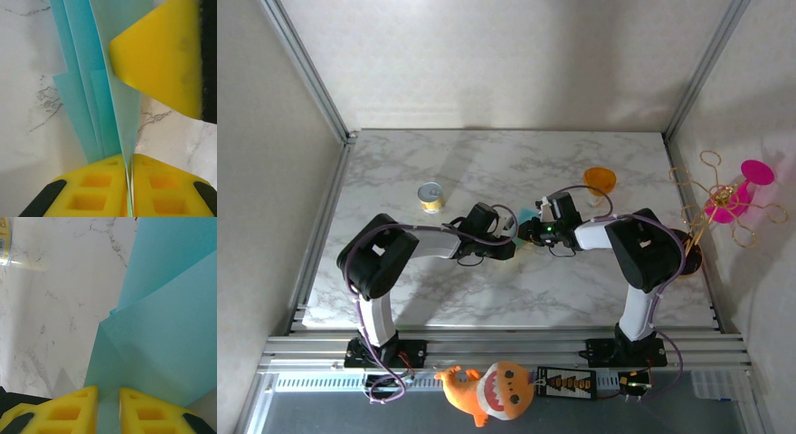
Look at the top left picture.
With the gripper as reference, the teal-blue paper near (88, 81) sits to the left.
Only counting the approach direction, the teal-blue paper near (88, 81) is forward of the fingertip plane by 8 millimetres.
